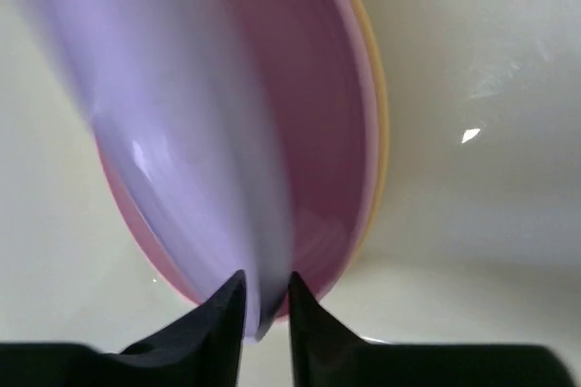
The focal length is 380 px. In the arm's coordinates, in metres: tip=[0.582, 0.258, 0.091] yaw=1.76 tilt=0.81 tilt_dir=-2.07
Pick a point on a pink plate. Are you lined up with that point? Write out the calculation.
Pink plate: pixel (306, 45)
Spot straight below the gripper: (322, 244)
Gap right in the picture ≈ -0.008 m
Gap up in the picture ≈ 0.084 m
Picture right, in the arm's axes = (cos(yaw), sin(yaw)) = (cos(1.76), sin(1.76)) = (-0.188, 0.982)
Picture up, in the arm's axes = (-sin(yaw), cos(yaw)) = (-0.982, -0.188)
Move = gap right × picture right + gap up × picture up = -0.008 × (-0.188, 0.982) + 0.084 × (-0.982, -0.188) = (-0.081, -0.024) m
Target = tip + move = (0.582, 0.258) + (-0.081, -0.024) = (0.501, 0.234) m
Length of the move = √((-0.081)² + (-0.024)²) = 0.084 m
Lined up (within 0.02 m)? 0.084 ≥ 0.02, so no
